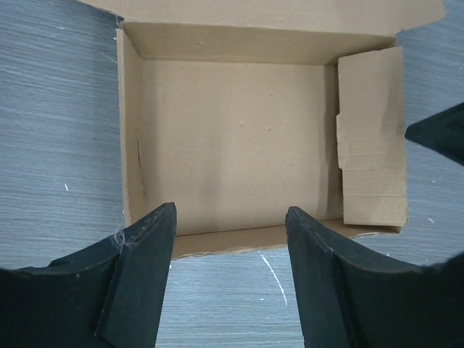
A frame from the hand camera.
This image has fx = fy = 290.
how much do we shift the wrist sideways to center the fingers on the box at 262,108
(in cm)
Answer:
right 3.3 centimeters
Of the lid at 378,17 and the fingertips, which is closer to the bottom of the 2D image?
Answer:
the fingertips
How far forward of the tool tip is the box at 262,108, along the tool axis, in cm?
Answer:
approx. 16.8 centimeters
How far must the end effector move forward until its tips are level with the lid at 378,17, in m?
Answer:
approx. 0.204 meters
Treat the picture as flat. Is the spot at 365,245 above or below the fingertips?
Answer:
below
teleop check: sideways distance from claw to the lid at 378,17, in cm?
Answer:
right 14.0 centimeters
